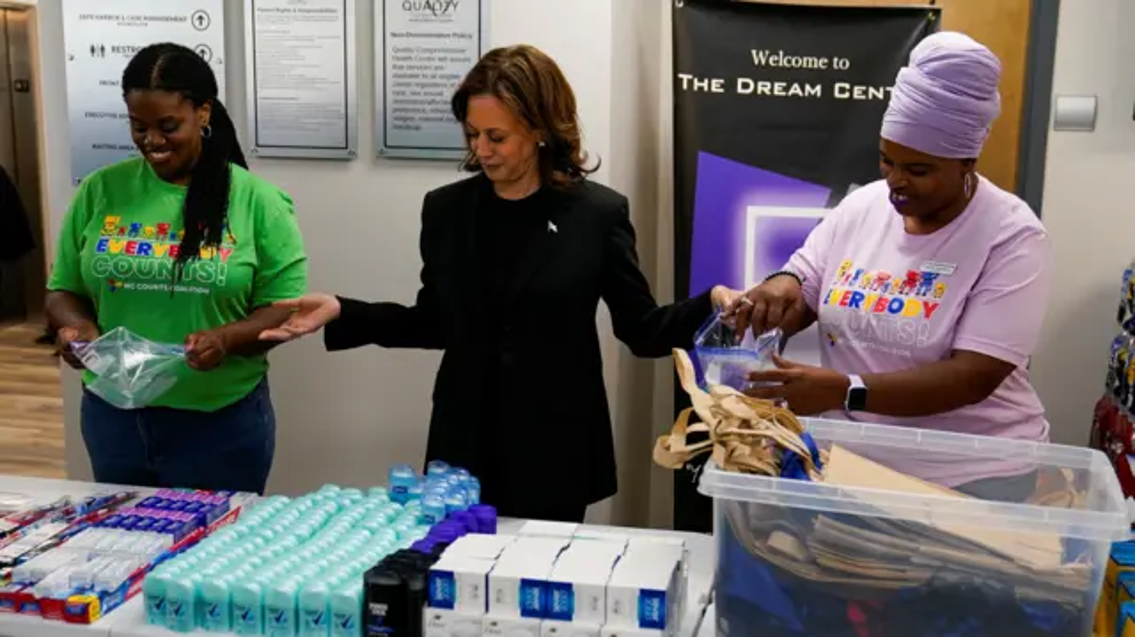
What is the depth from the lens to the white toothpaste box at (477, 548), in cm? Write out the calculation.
Edges: (440, 556), (514, 536)
True size across the line of sight ≈ 11.6 cm
Apparent size = √((514 − 440)² + (556 − 536)²) = 77 px
Focal length ≈ 1050 px
Distance = focal length × true size / apparent size = 1050 × 11.6 / 77 = 158.2 cm
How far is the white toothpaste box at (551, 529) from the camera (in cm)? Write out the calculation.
Edges: (520, 527), (576, 532)
True size across the line of sight ≈ 9.6 cm
Apparent size = √((576 − 520)² + (532 − 527)²) = 56 px
Distance = focal length × true size / apparent size = 1050 × 9.6 / 56 = 180.0 cm
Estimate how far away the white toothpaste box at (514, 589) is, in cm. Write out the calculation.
Edges: (529, 547), (529, 618)
True size across the line of sight ≈ 9.9 cm
Apparent size = 618 − 547 = 71 px
Distance = focal length × true size / apparent size = 1050 × 9.9 / 71 = 146.4 cm
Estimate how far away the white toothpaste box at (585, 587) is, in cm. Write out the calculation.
Edges: (597, 538), (572, 629)
True size across the line of sight ≈ 13.1 cm
Apparent size = √((597 − 572)² + (629 − 538)²) = 94 px
Distance = focal length × true size / apparent size = 1050 × 13.1 / 94 = 146.3 cm
